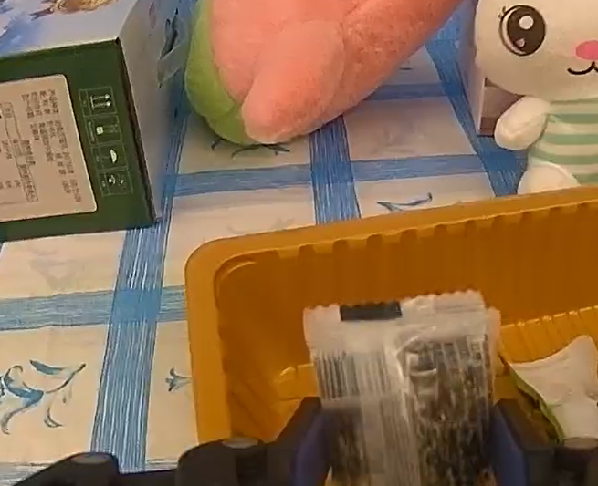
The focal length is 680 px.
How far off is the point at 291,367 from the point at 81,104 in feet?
0.611

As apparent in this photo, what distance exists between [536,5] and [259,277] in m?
0.214

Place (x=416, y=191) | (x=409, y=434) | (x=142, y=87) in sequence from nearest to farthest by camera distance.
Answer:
(x=409, y=434) → (x=142, y=87) → (x=416, y=191)

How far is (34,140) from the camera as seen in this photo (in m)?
0.378

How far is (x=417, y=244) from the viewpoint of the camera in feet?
0.997

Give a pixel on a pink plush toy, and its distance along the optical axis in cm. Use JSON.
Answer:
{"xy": [324, 37], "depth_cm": 41.2}

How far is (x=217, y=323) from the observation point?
0.270m

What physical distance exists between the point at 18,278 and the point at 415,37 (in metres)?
0.301

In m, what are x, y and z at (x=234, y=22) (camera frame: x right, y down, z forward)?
(-0.045, -0.144, 0.430)

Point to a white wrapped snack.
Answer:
(571, 393)

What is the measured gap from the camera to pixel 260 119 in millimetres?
396

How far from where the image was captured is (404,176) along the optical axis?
449 mm

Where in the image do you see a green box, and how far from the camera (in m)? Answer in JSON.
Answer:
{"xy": [14, 110], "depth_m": 0.364}

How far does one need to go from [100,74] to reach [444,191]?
0.226m

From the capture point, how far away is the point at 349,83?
0.439 meters

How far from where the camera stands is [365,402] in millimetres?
145

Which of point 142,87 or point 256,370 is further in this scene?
point 142,87

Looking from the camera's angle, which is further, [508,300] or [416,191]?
[416,191]

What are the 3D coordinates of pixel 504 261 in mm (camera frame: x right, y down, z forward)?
(98, 9, 316)

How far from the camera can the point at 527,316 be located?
0.335 metres
